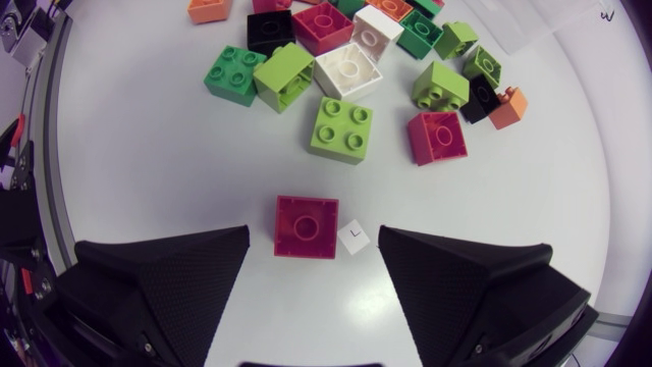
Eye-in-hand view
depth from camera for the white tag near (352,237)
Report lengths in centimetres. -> 13.9cm.
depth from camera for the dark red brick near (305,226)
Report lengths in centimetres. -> 12.1cm.
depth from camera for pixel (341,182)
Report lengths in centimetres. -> 14.3cm.
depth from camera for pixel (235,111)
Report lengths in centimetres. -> 14.4cm.
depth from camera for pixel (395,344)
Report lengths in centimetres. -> 12.9cm.
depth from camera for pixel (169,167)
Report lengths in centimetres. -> 13.5cm.
